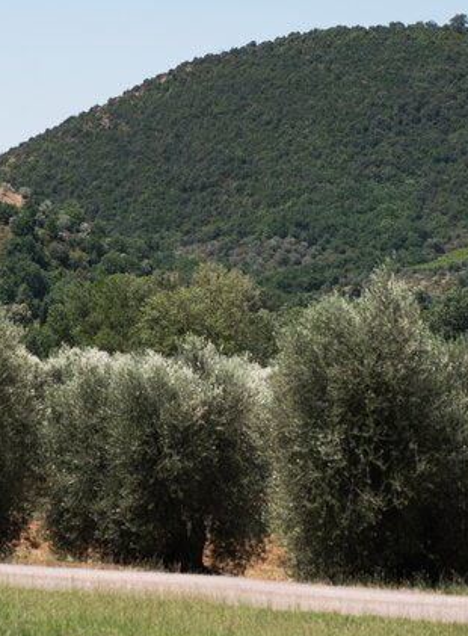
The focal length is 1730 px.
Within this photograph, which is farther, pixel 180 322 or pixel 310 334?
pixel 180 322

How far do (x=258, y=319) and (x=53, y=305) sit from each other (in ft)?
51.1

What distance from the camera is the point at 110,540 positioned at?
25.3 meters

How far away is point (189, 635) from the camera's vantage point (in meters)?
12.2

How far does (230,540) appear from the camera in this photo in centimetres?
2525

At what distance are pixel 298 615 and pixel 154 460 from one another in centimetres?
1052

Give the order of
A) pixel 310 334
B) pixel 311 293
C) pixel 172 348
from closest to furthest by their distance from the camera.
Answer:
pixel 310 334 < pixel 172 348 < pixel 311 293

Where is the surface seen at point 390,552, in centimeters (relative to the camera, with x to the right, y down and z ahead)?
(200, 299, 2233)

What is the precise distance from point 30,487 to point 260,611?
35.6ft

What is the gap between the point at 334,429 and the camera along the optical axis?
22166 millimetres

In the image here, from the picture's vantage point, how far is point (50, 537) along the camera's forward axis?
1026 inches

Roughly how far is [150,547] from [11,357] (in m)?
3.37

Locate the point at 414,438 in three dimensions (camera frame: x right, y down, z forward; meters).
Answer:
(2.30, 1.54, 22.20)

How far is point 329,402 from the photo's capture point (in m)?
22.3

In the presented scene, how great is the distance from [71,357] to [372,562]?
10.1 meters

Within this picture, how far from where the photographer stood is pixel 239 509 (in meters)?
25.2

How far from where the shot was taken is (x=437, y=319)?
61.4 m

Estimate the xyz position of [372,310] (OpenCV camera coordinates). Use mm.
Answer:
(1803, -100, 22584)

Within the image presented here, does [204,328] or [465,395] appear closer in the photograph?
[465,395]

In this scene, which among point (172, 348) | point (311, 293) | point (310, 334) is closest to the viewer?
point (310, 334)

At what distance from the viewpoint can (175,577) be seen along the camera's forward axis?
18696mm

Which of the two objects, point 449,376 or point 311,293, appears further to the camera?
point 311,293

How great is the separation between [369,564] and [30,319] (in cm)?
5605
